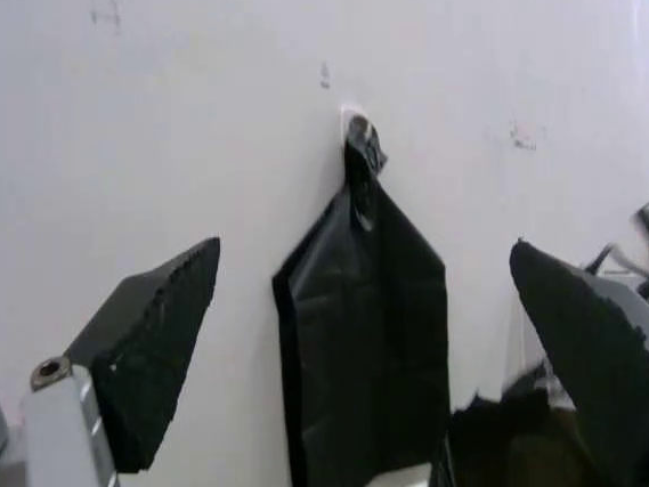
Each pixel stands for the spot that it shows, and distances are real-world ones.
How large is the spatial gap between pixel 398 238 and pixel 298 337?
21.0cm

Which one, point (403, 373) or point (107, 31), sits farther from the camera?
point (403, 373)

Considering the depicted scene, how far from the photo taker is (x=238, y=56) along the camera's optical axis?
0.47 meters

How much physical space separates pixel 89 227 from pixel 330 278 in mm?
279

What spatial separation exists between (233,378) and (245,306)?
2.63 inches

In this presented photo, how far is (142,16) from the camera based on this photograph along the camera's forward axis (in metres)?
0.41

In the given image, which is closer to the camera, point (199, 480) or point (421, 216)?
point (199, 480)

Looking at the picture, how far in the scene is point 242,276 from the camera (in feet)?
1.52

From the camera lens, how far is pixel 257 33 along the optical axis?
0.49m

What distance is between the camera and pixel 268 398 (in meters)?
0.48

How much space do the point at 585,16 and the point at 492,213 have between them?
0.72 metres

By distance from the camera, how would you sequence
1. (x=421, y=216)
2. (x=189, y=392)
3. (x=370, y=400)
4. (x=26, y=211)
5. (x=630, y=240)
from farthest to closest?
(x=630, y=240) > (x=421, y=216) > (x=370, y=400) > (x=189, y=392) > (x=26, y=211)

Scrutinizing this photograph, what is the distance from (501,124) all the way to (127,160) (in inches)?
30.38

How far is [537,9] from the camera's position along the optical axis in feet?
3.16

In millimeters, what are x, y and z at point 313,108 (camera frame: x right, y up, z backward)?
(-16, 145, -540)

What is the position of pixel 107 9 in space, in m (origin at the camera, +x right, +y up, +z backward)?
(-0.225, 0.182, -0.390)

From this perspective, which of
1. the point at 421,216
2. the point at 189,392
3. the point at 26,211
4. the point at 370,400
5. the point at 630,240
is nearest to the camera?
the point at 26,211

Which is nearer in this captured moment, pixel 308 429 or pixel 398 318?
pixel 308 429

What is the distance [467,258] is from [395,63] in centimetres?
32.3

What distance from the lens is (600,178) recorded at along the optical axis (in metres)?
1.17

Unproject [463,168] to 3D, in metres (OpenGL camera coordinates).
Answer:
(0.283, 0.114, -0.750)

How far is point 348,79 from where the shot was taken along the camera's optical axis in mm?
582

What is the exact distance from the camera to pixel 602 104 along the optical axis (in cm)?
120.0
